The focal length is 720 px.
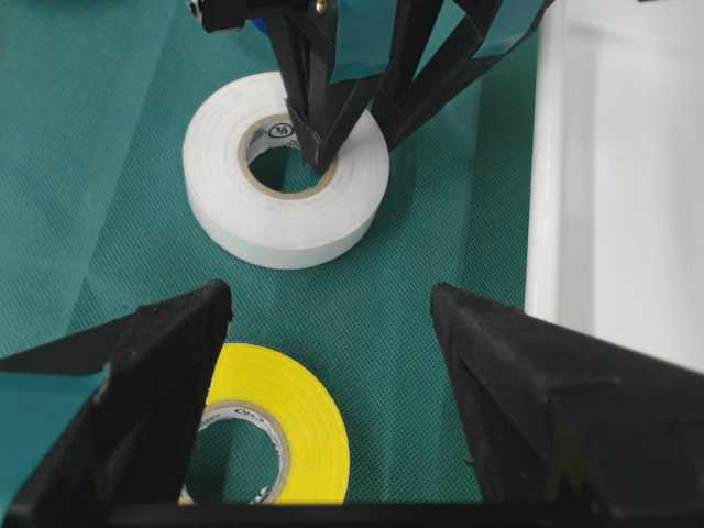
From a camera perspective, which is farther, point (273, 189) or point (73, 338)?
point (273, 189)

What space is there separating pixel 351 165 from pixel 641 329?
0.13m

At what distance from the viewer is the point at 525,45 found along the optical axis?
0.32 m

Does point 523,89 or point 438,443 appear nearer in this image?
point 438,443

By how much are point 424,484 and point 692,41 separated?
0.24 meters

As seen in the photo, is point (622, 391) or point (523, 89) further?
point (523, 89)

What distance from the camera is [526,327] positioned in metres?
0.12

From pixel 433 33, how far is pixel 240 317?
15.8 centimetres

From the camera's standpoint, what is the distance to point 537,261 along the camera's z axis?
23.3cm

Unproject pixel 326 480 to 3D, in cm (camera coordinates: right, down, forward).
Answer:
(-0.6, 6.3, 21.7)

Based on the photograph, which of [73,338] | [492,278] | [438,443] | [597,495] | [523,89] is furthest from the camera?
[523,89]

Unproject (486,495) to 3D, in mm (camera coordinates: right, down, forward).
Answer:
(24, 38, 121)

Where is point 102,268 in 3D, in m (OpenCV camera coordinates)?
(-0.086, -0.002, 0.253)

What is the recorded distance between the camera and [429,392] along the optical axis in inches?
9.97

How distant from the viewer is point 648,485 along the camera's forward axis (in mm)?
78

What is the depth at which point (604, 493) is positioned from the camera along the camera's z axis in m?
0.08

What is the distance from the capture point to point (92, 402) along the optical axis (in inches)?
3.38

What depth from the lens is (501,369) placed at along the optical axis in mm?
110

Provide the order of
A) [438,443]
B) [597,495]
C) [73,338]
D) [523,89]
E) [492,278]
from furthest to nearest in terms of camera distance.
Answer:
1. [523,89]
2. [492,278]
3. [438,443]
4. [73,338]
5. [597,495]

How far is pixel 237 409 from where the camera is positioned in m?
0.23

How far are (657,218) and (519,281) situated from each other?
0.230 ft

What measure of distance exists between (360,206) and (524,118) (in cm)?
10.1
